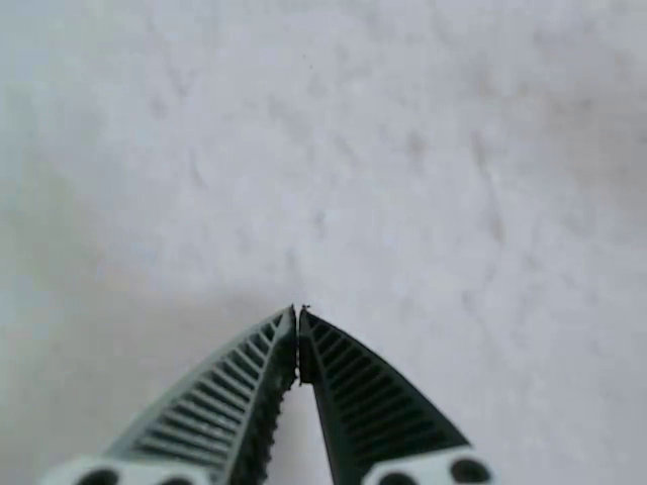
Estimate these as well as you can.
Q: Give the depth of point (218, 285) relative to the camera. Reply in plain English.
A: I'd say 14.2 cm.
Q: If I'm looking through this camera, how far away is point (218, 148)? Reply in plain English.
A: It's 14.9 cm away.
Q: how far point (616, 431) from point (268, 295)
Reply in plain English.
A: About 10.4 cm, straight-line.
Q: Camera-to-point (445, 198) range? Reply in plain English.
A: 13.8 cm from the camera.
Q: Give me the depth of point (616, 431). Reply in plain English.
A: 12.4 cm.
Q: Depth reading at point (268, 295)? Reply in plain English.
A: It's roughly 14.0 cm from the lens.
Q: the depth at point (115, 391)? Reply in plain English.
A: Estimated at 14.1 cm.
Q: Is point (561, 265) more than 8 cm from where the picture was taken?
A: Yes
